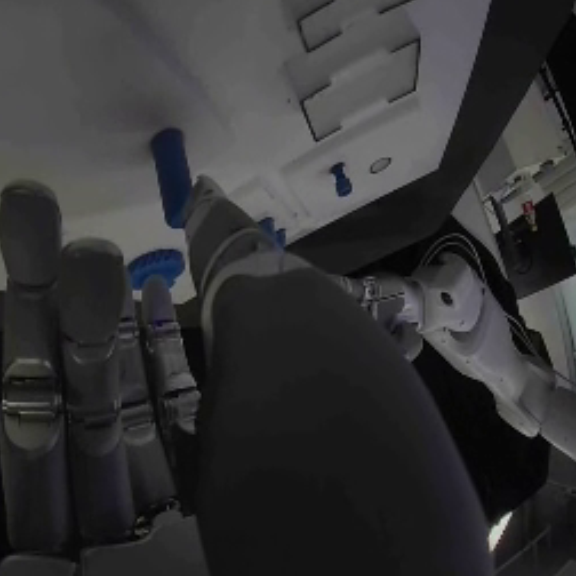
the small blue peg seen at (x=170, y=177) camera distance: 5 in
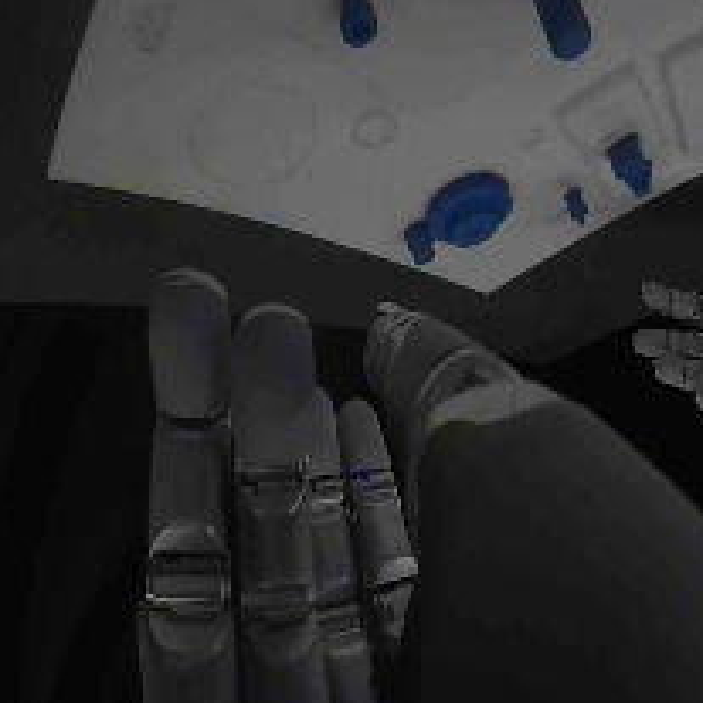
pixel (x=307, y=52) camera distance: 8 in
